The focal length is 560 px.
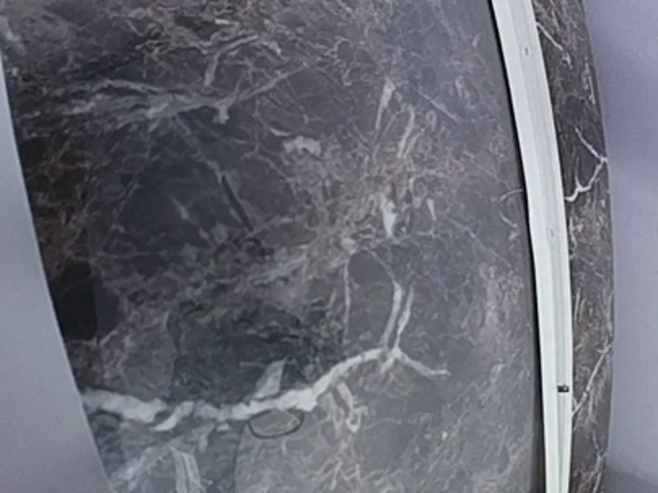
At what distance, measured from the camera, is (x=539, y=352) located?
0.314m

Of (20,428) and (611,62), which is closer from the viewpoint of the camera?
(20,428)

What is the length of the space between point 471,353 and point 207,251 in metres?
0.153

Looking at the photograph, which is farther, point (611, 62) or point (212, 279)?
point (611, 62)

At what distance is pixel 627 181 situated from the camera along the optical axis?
21.47 inches

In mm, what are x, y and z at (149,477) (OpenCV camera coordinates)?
(-42, 55, 119)

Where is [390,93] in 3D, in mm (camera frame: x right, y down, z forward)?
(23, -56, 199)

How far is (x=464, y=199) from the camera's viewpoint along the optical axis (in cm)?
24.2

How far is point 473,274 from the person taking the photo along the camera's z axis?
245 mm

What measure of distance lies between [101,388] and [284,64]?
4.02 inches

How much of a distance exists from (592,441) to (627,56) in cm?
39.4

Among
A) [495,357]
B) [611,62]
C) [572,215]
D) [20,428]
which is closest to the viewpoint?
[20,428]

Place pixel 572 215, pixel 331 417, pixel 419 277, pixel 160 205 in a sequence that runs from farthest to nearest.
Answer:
pixel 572 215, pixel 419 277, pixel 331 417, pixel 160 205

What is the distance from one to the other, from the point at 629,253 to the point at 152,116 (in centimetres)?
56.8

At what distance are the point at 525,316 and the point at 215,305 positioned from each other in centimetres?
21.4

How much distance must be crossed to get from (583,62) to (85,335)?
0.474 meters

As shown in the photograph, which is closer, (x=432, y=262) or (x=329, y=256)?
(x=329, y=256)

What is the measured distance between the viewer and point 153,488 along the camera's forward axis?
0.393ft

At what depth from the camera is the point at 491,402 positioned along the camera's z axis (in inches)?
10.37

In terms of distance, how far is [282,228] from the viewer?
155mm

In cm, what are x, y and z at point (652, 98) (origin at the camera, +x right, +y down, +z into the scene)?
(34.7, -15.6, 51.6)

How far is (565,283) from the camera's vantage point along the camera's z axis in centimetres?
31.4

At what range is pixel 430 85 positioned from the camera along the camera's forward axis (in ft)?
0.731
